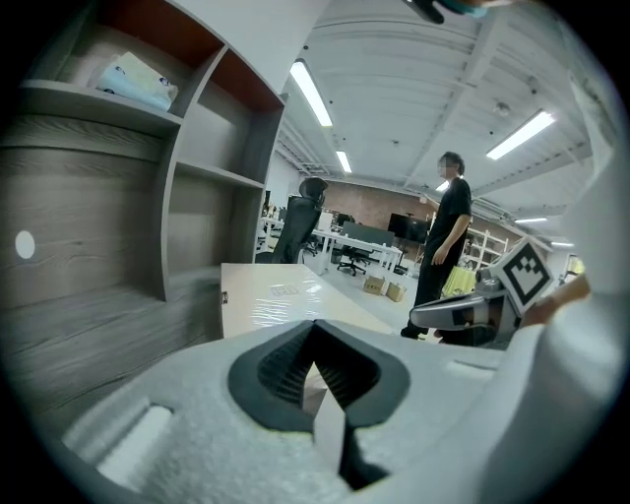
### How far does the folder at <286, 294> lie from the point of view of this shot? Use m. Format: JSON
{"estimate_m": 0.28}

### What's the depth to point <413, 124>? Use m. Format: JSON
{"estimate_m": 1.78}

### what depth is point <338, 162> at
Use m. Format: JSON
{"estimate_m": 4.10}

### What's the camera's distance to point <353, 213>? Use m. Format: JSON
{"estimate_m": 4.74}

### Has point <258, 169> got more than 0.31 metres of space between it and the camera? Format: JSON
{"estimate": true}

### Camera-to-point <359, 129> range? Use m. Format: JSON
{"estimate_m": 2.41}

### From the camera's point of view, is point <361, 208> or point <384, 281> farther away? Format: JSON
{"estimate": "point <361, 208>"}

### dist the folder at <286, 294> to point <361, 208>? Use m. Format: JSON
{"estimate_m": 4.84}

